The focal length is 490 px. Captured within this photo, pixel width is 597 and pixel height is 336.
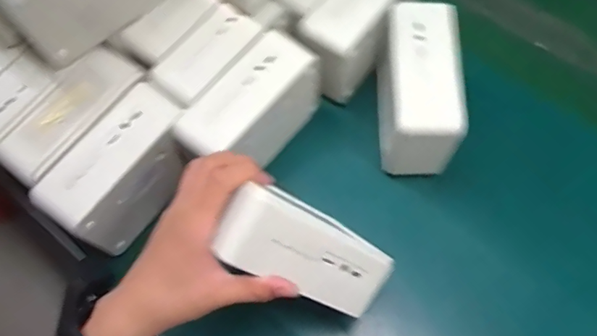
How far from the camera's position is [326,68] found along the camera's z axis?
46.4 centimetres

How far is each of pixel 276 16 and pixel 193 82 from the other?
105 millimetres

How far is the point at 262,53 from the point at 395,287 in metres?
0.297

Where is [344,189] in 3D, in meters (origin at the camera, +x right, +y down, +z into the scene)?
(0.052, 0.024, 0.550)

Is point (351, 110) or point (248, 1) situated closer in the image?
point (248, 1)

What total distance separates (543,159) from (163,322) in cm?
40.6

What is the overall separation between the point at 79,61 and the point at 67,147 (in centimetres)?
8.5

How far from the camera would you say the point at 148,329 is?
34.5 centimetres

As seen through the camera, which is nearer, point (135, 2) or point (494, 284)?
point (135, 2)

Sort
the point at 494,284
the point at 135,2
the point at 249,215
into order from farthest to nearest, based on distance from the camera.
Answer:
the point at 494,284 > the point at 135,2 > the point at 249,215

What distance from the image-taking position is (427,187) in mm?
544

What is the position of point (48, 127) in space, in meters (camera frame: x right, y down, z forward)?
(-0.218, -0.036, 0.426)

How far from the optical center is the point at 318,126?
1.729 ft

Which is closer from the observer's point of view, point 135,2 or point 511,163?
point 135,2

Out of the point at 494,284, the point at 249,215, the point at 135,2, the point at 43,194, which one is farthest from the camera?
the point at 494,284

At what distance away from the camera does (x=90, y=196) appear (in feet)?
1.306

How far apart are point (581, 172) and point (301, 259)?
0.330m

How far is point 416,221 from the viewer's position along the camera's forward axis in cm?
54.8

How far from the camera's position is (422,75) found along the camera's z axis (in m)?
0.426

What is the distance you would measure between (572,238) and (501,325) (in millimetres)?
115

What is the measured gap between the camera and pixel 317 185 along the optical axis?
0.547m

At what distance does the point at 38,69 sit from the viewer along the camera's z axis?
1.461 feet

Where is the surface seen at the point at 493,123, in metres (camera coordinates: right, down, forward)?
(0.206, -0.047, 0.519)
